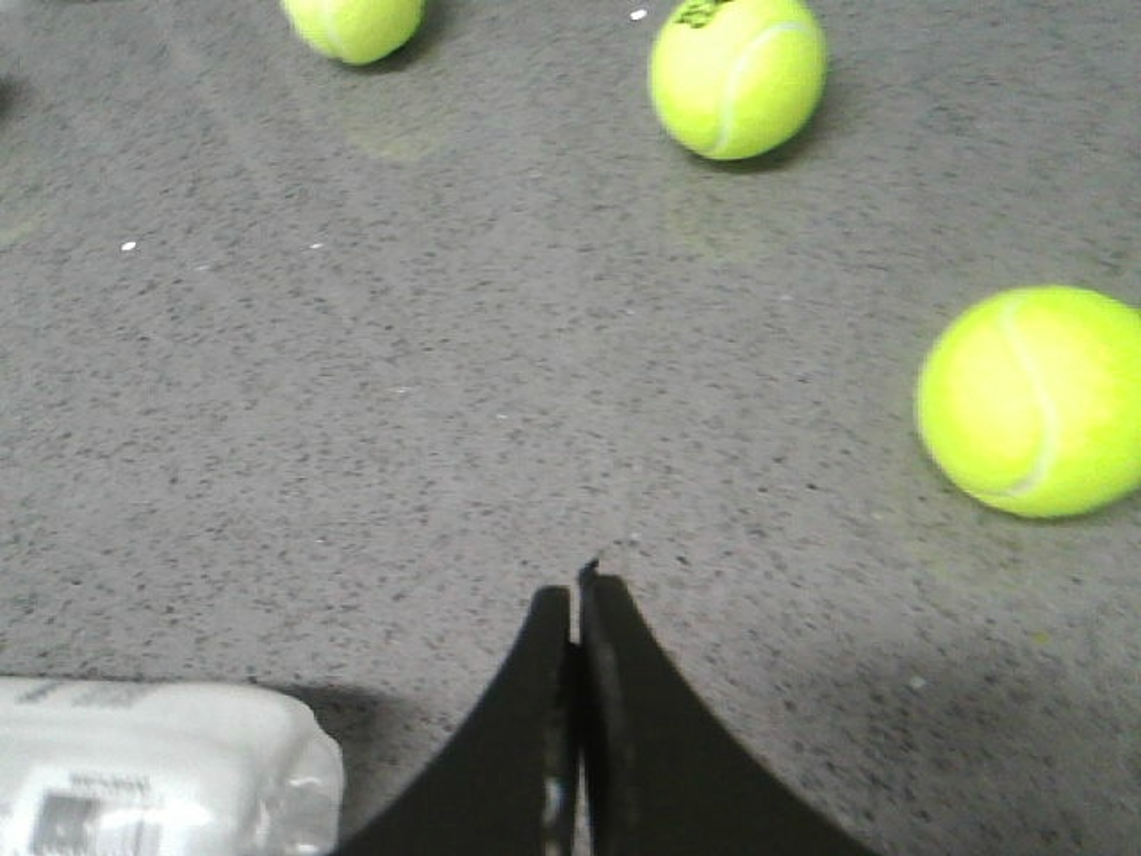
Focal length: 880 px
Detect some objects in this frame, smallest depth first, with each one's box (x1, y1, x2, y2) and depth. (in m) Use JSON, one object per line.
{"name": "white plastic object", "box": [0, 678, 344, 856], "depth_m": 0.207}
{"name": "yellow tennis ball", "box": [916, 285, 1141, 517], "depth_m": 0.234}
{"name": "yellow tennis ball", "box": [649, 0, 827, 160], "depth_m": 0.328}

